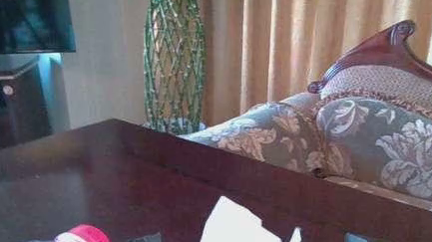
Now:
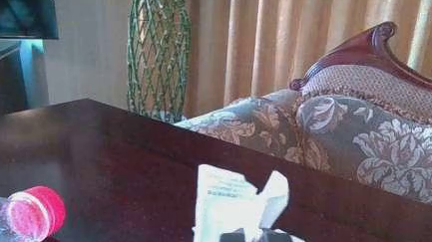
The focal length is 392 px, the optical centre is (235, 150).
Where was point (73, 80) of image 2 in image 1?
[91, 90]
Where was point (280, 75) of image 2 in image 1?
[297, 77]
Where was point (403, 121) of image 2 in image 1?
[427, 121]
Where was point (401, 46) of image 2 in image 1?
[420, 44]
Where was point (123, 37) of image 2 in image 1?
[138, 46]
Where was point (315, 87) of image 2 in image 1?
[334, 89]
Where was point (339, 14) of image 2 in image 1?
[354, 13]
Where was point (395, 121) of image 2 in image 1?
[418, 121]
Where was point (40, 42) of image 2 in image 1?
[57, 55]
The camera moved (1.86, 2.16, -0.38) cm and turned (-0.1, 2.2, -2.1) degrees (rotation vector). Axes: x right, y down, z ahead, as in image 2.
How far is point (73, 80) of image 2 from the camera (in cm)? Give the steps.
In image 1: (91, 90)
Lens distortion: small
With the camera's turn undone = (91, 90) rotated by (0.1, -2.2, 2.1) degrees = (76, 83)
Parallax in x = 76 − 73 = 3 px, too small to triangulate
Depth by eye ≈ 244.5 cm
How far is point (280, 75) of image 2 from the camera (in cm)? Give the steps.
In image 1: (297, 77)
Lens distortion: small
With the camera's turn undone = (297, 77) rotated by (0.1, -2.2, 2.1) degrees = (284, 79)
Parallax in x = 284 − 280 = 4 px, too small to triangulate
Depth by eye ≈ 232.6 cm
